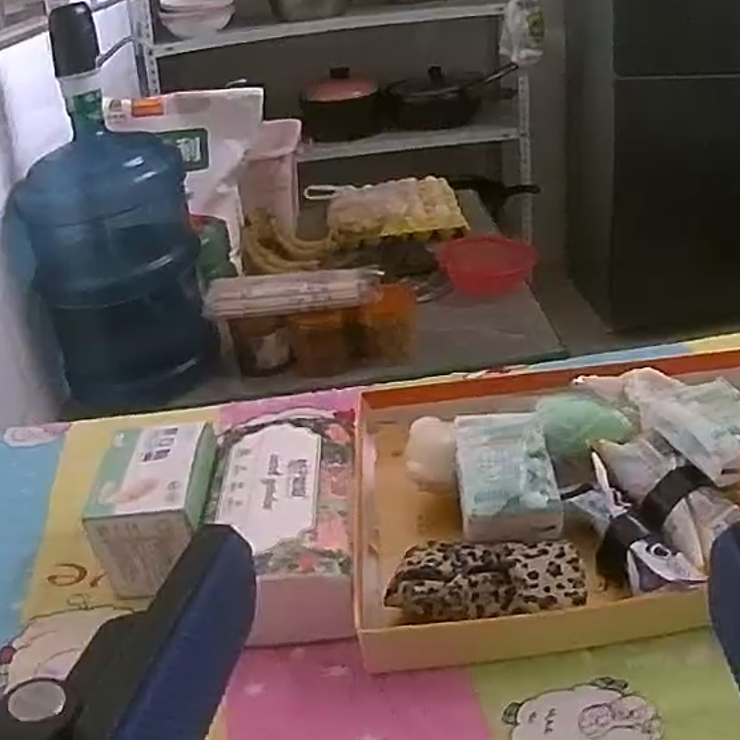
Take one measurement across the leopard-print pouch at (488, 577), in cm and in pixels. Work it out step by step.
Actual size ≈ 10.4 cm
Edges: (387, 586), (588, 570)
Apparent size = √((588 - 387)² + (586 - 570)²) = 202 px
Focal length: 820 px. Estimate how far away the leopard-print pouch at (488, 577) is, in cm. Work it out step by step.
Distance = focal length · actual size / apparent size = 820 · 10.4 / 202 = 42.2 cm
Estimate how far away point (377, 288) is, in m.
1.236
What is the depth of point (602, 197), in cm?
223.7
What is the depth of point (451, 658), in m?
0.387
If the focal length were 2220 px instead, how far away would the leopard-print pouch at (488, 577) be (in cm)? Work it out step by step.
Distance = focal length · actual size / apparent size = 2220 · 10.4 / 202 = 114.3 cm
